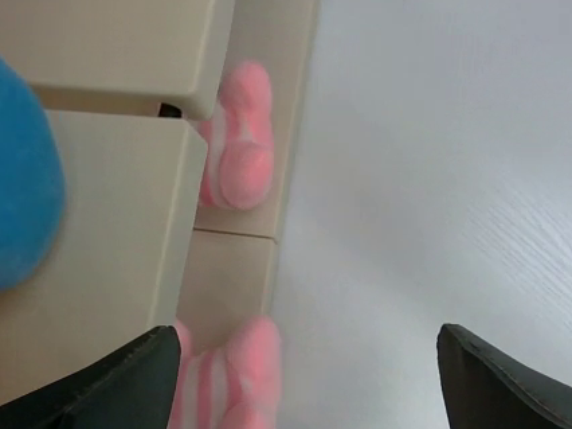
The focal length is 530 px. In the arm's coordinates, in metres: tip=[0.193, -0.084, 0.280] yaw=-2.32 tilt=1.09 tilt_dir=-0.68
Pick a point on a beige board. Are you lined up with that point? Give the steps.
Beige board: at (105, 285)
Where the gripper would land if lowered vertically: (351, 369)
Offset right in the image ≈ -0.082 m
Offset up in the image ≈ 0.023 m
Image right, in the arm's axes = (cos(yaw), sin(yaw)) = (cos(-2.32), sin(-2.32)) = (-0.681, -0.732)
Image up, in the arm's axes = (-sin(yaw), cos(yaw)) = (0.732, -0.681)
Move = offset right × image right + offset up × image up = -0.082 × (-0.681, -0.732) + 0.023 × (0.732, -0.681) = (0.073, 0.044) m
Target = tip + move = (0.193, -0.084) + (0.073, 0.044) = (0.266, -0.040) m
Distance to move = √(0.073² + 0.044²) = 0.085 m
Lined up (within 0.02 m)? 0.085 ≥ 0.02, so no
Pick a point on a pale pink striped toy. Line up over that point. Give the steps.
Pale pink striped toy: at (236, 133)
Where the gripper would land if lowered vertically: (351, 369)
Offset right in the image ≈ -0.072 m
Offset up in the image ≈ 0.155 m
Image right, in the arm's axes = (cos(yaw), sin(yaw)) = (cos(-2.32), sin(-2.32)) = (-0.681, -0.732)
Image up, in the arm's axes = (-sin(yaw), cos(yaw)) = (0.732, -0.681)
Move = offset right × image right + offset up × image up = -0.072 × (-0.681, -0.732) + 0.155 × (0.732, -0.681) = (0.162, -0.053) m
Target = tip + move = (0.193, -0.084) + (0.162, -0.053) = (0.355, -0.137) m
Distance to move = √(0.162² + (-0.053)²) = 0.170 m
Lined up before the move (within 0.02 m)? 0.170 ≥ 0.02, so no
